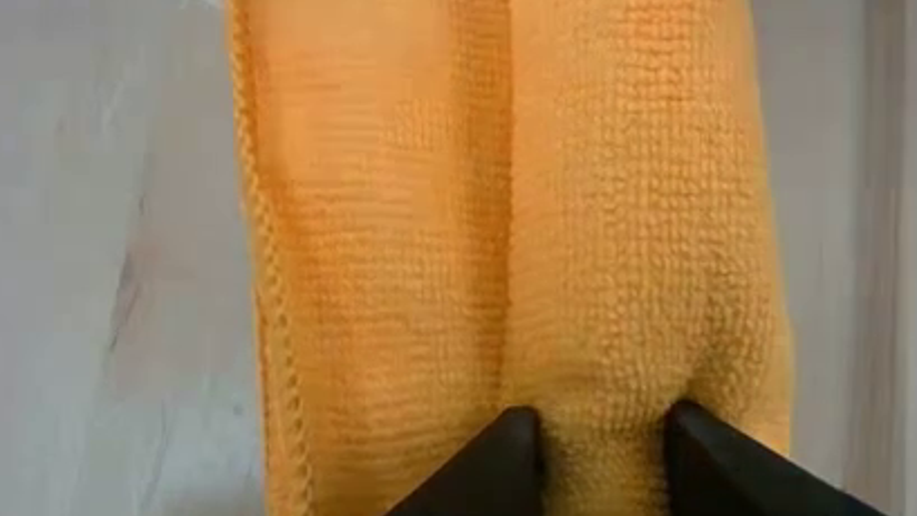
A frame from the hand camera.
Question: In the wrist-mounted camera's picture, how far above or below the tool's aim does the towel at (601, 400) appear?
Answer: 1.0cm up.

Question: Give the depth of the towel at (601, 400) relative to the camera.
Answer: 10.0cm.

